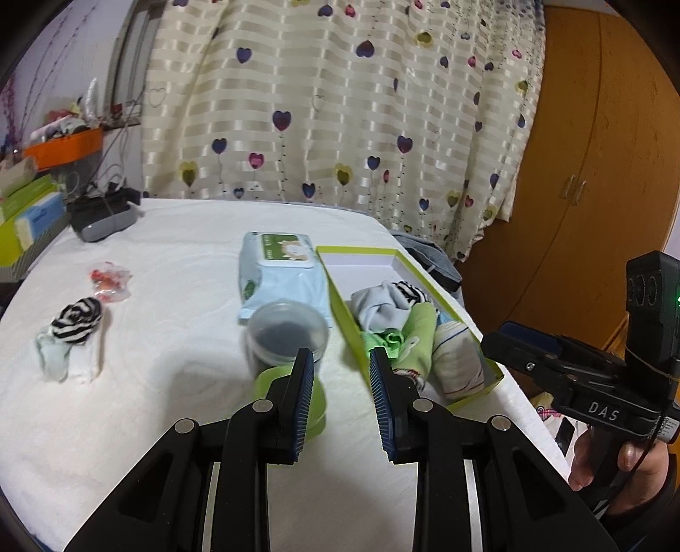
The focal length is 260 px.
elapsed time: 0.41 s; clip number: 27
What is the Euclidean distance between the green-rimmed box @ (494, 374) and the surface at (387, 216)? No need to be exact. roughly 81 cm
whats closer to the camera the point @ (456, 361) or the surface at (527, 385) the point @ (456, 361)
How far off is the white table @ (170, 238) from whoever took this picture? No need to be exact. roughly 38 cm
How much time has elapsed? The elapsed time is 0.41 s.
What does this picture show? It shows a room with a white-covered table holding cloths and containers, seen past the black jaws of a gripper.
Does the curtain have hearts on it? Yes, it does.
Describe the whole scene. A table covered in white cloth holds a pack that looks like wipes, a round container, a green cup-like item and a green-edged box of rolled or folded cloths. Behind it are a patterned curtain and a wooden cupboard, with more items piled on the left. Black gripper jaws show at the bottom, and a hand on the right holds another black device.
how far between the point @ (456, 361) and the white table @ (170, 238)
No need to be exact. roughly 46 cm
